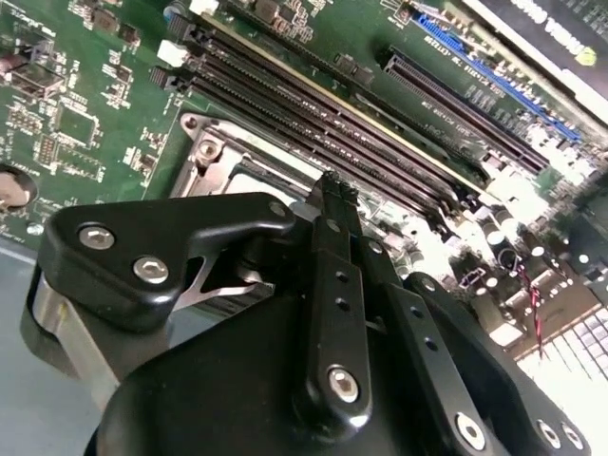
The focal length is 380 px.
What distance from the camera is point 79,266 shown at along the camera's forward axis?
0.066 m

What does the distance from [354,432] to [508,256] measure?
170 mm

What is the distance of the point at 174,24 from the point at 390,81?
8.7 centimetres

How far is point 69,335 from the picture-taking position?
0.232 feet

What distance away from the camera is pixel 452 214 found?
179 millimetres

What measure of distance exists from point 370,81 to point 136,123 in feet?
0.347

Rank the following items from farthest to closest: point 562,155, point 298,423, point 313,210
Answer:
point 562,155 → point 313,210 → point 298,423

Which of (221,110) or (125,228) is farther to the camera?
(221,110)

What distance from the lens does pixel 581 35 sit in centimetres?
8.5

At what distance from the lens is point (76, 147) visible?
0.584 ft

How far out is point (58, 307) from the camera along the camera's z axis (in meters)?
0.072

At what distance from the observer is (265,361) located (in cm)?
6.9

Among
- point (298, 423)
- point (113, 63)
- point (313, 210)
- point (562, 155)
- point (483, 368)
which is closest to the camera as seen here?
point (298, 423)

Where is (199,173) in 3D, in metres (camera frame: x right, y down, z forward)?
(-0.049, -0.025, 0.180)

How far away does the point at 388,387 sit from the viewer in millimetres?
75

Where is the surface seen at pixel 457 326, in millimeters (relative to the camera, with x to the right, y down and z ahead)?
(42, 27, 101)

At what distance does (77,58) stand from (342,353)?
0.531 ft

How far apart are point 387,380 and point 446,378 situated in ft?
0.038

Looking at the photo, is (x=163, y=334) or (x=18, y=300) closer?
(x=163, y=334)

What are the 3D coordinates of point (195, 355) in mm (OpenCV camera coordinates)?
(-18, 22, 63)

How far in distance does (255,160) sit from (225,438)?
135 mm

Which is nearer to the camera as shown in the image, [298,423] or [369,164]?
[298,423]

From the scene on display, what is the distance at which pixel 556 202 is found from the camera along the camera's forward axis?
0.626 ft
